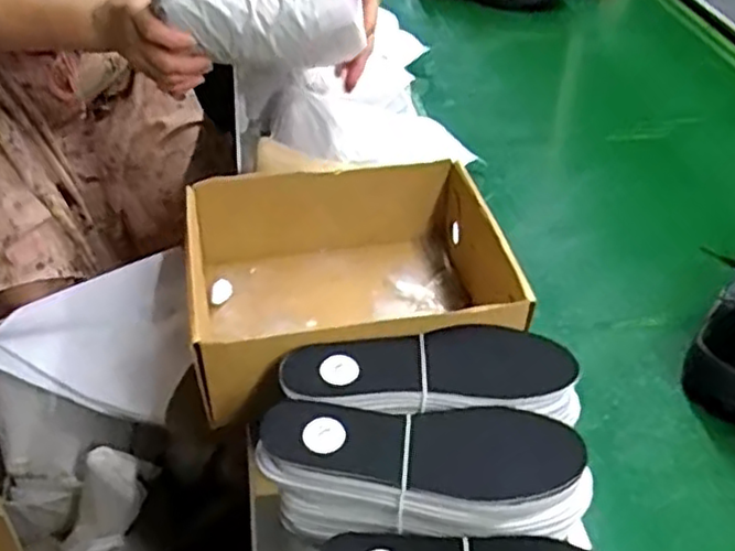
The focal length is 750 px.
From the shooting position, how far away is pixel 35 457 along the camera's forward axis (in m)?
0.96

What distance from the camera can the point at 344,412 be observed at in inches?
20.56

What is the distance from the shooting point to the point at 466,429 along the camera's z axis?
514mm

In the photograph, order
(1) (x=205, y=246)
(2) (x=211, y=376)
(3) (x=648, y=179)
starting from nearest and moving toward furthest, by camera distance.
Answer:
1. (2) (x=211, y=376)
2. (1) (x=205, y=246)
3. (3) (x=648, y=179)

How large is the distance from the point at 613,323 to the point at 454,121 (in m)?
0.42

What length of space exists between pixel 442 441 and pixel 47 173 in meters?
0.84

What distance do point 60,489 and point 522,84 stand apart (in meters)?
0.90

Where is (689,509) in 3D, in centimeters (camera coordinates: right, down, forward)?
(25.1, 18.3, 60.2)

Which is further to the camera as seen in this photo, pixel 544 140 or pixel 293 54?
pixel 544 140

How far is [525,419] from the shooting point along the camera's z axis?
519mm

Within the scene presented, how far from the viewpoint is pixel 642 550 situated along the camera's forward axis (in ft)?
1.88

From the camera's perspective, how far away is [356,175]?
744mm

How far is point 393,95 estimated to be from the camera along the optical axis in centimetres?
96.9

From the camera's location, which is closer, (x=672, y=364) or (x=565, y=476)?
(x=565, y=476)

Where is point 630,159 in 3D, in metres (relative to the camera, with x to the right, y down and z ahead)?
(0.356, -0.158, 1.039)

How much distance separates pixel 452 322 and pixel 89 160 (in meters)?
0.84

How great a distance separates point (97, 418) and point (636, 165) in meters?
0.78

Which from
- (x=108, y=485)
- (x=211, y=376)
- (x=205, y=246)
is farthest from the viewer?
(x=108, y=485)

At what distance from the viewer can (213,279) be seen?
74.3 cm

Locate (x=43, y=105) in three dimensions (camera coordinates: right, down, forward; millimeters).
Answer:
(-472, -248, 1082)

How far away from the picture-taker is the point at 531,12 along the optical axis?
1395 mm

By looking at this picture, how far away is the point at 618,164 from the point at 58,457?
835 mm
